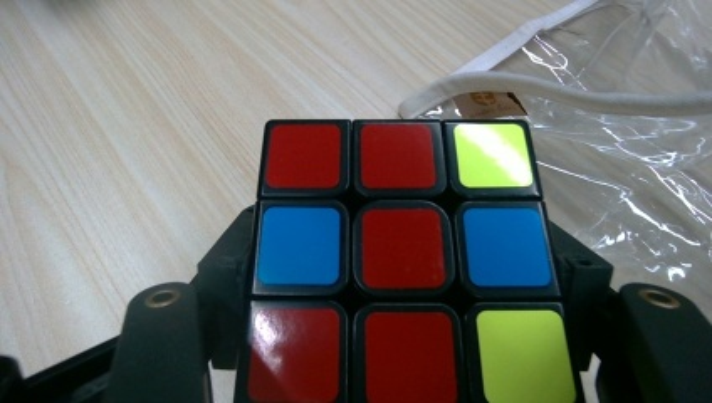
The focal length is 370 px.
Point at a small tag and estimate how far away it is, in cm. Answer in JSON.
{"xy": [481, 104], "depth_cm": 17.0}
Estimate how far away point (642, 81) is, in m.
0.22
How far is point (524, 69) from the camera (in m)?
0.21
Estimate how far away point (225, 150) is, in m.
0.17
